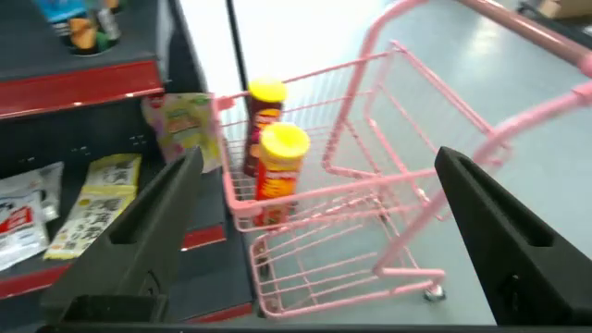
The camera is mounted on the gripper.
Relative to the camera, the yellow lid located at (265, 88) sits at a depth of 52.5 cm.
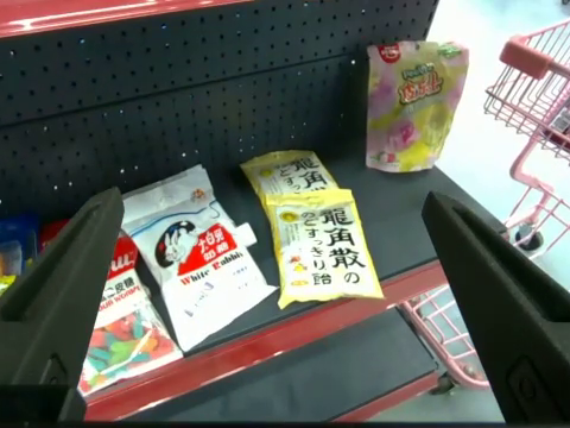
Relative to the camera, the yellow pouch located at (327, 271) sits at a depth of 49.5 cm.
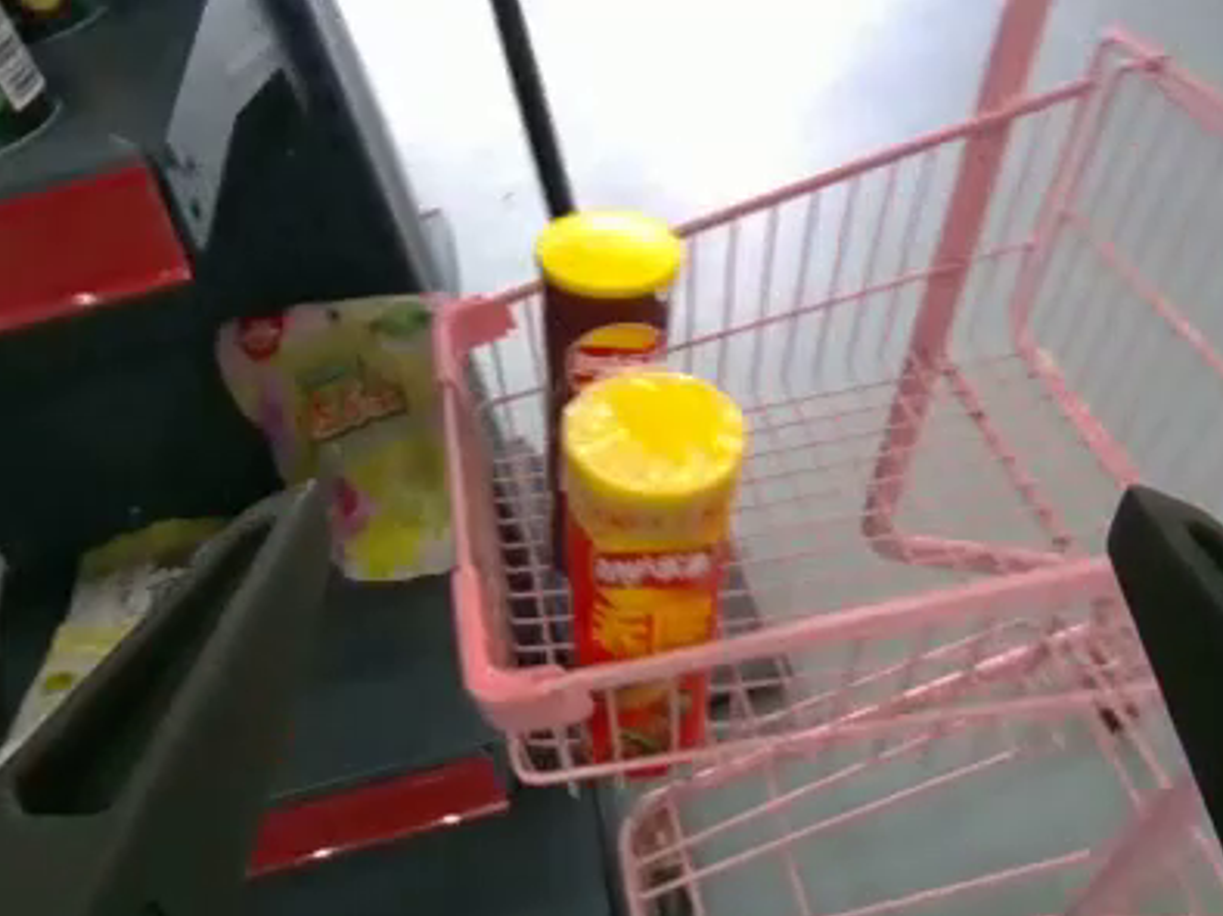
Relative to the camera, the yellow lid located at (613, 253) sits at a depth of 47.2 cm.
